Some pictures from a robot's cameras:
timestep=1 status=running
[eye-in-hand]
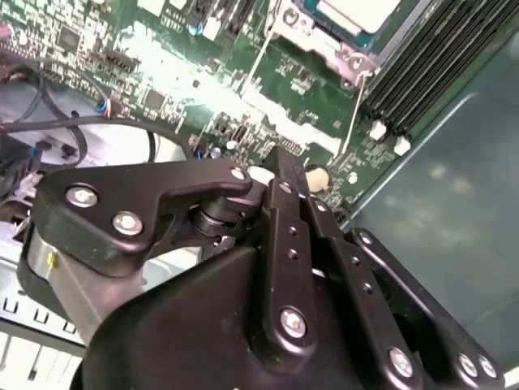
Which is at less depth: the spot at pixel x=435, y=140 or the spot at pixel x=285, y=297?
The spot at pixel x=285, y=297.
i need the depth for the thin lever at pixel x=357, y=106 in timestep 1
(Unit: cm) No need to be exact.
21 cm.
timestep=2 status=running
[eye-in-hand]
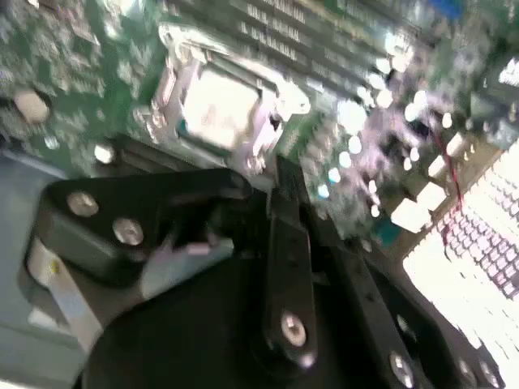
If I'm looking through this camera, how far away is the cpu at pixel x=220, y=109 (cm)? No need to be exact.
21 cm.
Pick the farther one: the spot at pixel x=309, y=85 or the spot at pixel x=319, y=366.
The spot at pixel x=309, y=85.
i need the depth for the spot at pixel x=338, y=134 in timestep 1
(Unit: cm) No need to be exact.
22 cm.
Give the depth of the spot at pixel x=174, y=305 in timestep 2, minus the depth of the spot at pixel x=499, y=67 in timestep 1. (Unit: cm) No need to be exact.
-12 cm.
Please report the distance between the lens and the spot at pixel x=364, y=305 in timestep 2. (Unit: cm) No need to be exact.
8 cm.
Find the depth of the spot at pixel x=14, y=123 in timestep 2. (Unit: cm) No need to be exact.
22 cm.
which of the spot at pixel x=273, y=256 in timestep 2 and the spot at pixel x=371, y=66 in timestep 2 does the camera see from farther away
The spot at pixel x=371, y=66 in timestep 2.
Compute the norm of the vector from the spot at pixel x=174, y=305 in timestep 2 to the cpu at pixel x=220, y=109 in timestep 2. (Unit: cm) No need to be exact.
16 cm.
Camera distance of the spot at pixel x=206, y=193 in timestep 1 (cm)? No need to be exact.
10 cm.
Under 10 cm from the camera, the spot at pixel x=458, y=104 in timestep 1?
No.
